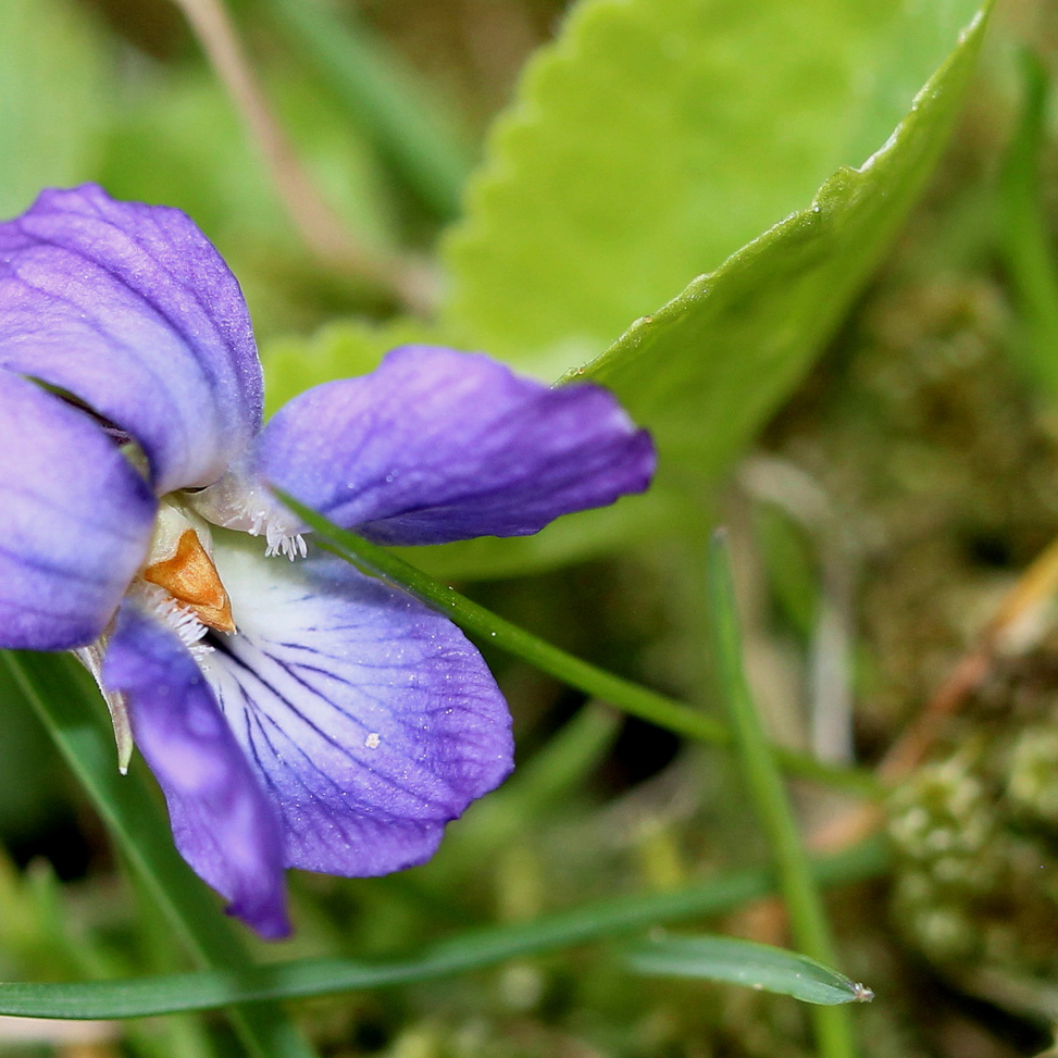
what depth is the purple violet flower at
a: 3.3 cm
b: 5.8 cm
b
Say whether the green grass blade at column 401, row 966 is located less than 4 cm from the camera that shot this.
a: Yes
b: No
b
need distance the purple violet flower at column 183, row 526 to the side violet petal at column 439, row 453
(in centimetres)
0.9 cm
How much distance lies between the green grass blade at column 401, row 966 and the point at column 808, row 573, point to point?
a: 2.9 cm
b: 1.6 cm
a
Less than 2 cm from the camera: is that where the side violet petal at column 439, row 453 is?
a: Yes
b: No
b
